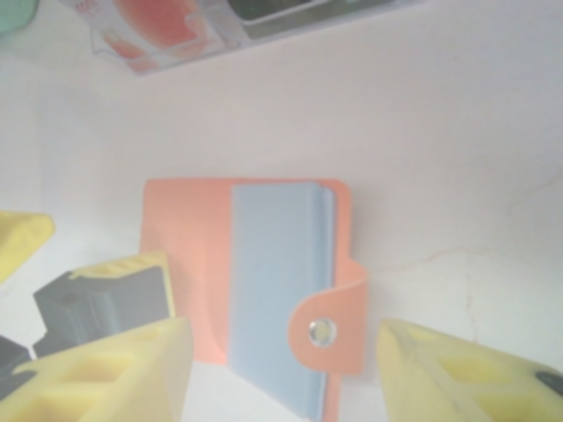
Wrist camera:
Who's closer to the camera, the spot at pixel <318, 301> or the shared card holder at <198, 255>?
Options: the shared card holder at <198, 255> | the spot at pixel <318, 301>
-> the spot at pixel <318, 301>
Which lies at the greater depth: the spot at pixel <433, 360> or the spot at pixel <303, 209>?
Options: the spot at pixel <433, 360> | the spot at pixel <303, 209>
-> the spot at pixel <303, 209>
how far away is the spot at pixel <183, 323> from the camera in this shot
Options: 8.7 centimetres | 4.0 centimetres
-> 8.7 centimetres
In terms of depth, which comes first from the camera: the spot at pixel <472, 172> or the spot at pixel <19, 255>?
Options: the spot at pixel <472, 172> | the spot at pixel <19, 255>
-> the spot at pixel <472, 172>
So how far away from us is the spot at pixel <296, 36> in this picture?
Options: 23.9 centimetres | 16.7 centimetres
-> 16.7 centimetres
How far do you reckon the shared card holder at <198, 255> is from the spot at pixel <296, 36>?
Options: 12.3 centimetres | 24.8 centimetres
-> 12.3 centimetres
